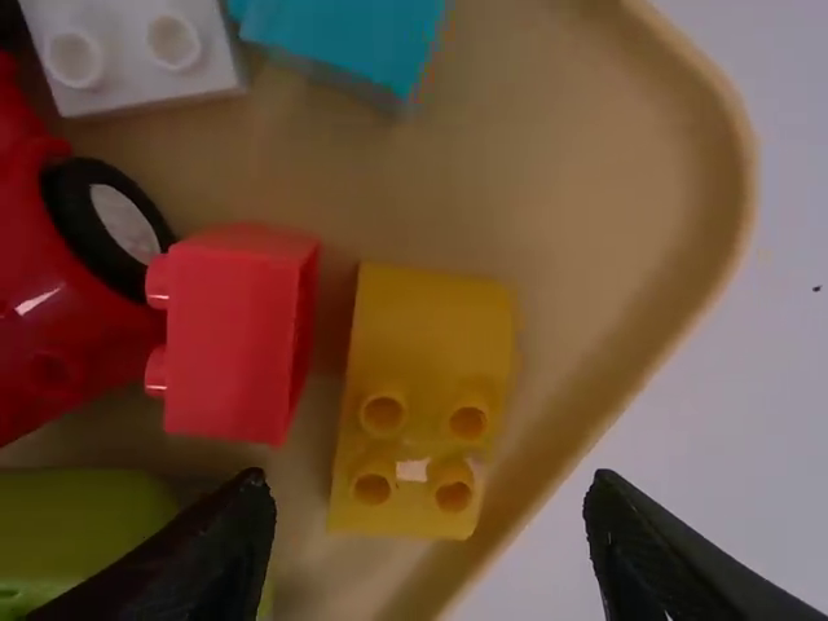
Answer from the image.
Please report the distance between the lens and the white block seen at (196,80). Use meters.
0.089 meters
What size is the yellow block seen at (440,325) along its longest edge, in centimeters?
5.6 centimeters
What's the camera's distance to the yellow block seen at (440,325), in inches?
3.8 inches
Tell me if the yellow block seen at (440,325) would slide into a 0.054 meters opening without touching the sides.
yes
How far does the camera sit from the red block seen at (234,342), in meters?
0.080 meters
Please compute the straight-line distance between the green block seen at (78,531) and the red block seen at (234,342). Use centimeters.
4.0 centimeters
